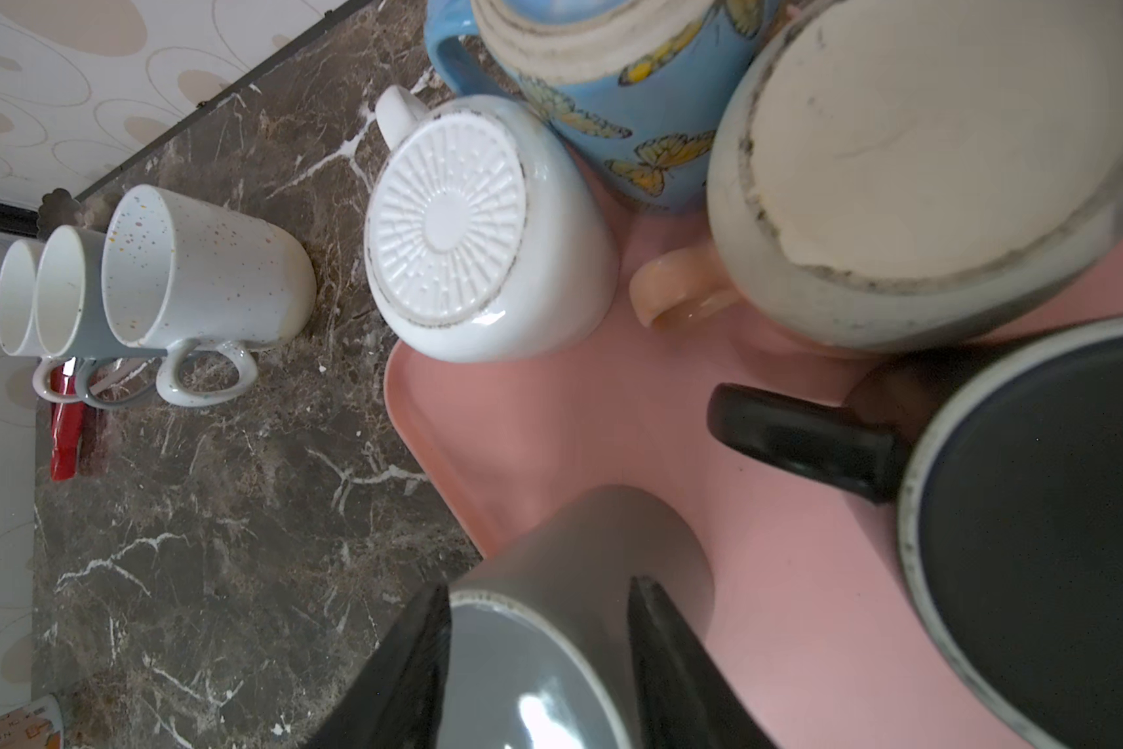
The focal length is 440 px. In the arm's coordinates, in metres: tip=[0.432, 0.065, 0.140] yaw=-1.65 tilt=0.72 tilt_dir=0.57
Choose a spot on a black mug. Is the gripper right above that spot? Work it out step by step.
Black mug: pixel (1055, 541)
Spot straight below the gripper: (661, 488)
Offset right in the picture: about 0.092 m
Offset up in the picture: about 0.015 m (measured parallel to the ground, though from here the point appears below the landing spot)
Picture right, in the arm's axes = (cos(yaw), sin(yaw)) = (cos(-1.65), sin(-1.65)) = (-0.079, -0.997)
Picture up, in the arm's axes = (-sin(yaw), cos(yaw)) = (0.997, -0.079)
Move = offset right * picture right + offset up * picture up = 0.092 * (-0.079, -0.997) + 0.015 * (0.997, -0.079) = (0.008, -0.093) m
Target = tip + move = (0.432, 0.065) + (0.008, -0.093) = (0.440, -0.028) m
Length of the move = sqrt(0.008^2 + (-0.093)^2) = 0.093 m
Lined up (within 0.02 m)? 0.093 >= 0.02, so no
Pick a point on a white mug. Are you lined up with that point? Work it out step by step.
White mug: pixel (455, 235)
Spot straight below the gripper: (661, 488)
Offset right in the picture: about -0.050 m
Offset up in the picture: about 0.093 m
Picture right, in the arm's axes = (cos(yaw), sin(yaw)) = (cos(-1.65), sin(-1.65)) = (-0.079, -0.997)
Picture up, in the arm's axes = (-sin(yaw), cos(yaw)) = (0.997, -0.079)
Move = offset right * picture right + offset up * picture up = -0.050 * (-0.079, -0.997) + 0.093 * (0.997, -0.079) = (0.097, 0.043) m
Target = tip + move = (0.432, 0.065) + (0.097, 0.043) = (0.529, 0.108) m
Length of the move = sqrt(0.097^2 + 0.043^2) = 0.106 m
Lined up (within 0.02 m)? 0.106 >= 0.02, so no
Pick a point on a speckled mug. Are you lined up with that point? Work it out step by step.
Speckled mug: pixel (931, 133)
Spot straight below the gripper: (661, 488)
Offset right in the picture: about 0.079 m
Offset up in the picture: about 0.092 m
Picture right, in the arm's axes = (cos(yaw), sin(yaw)) = (cos(-1.65), sin(-1.65)) = (-0.079, -0.997)
Picture up, in the arm's axes = (-sin(yaw), cos(yaw)) = (0.997, -0.079)
Move = offset right * picture right + offset up * picture up = 0.079 * (-0.079, -0.997) + 0.092 * (0.997, -0.079) = (0.085, -0.086) m
Target = tip + move = (0.432, 0.065) + (0.085, -0.086) = (0.517, -0.021) m
Length of the move = sqrt(0.085^2 + (-0.086)^2) = 0.121 m
Lined up (within 0.02 m)? 0.121 >= 0.02, so no
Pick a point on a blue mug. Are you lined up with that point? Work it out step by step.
Blue mug: pixel (625, 98)
Spot straight below the gripper: (661, 488)
Offset right in the picture: about 0.016 m (measured parallel to the ground, though from here the point appears left of the landing spot)
Offset up in the picture: about 0.115 m
Picture right, in the arm's axes = (cos(yaw), sin(yaw)) = (cos(-1.65), sin(-1.65)) = (-0.079, -0.997)
Picture up, in the arm's axes = (-sin(yaw), cos(yaw)) = (0.997, -0.079)
Move = offset right * picture right + offset up * picture up = 0.016 * (-0.079, -0.997) + 0.115 * (0.997, -0.079) = (0.113, -0.025) m
Target = tip + move = (0.432, 0.065) + (0.113, -0.025) = (0.545, 0.040) m
Length of the move = sqrt(0.113^2 + (-0.025)^2) = 0.116 m
Lined up (within 0.02 m)? 0.116 >= 0.02, so no
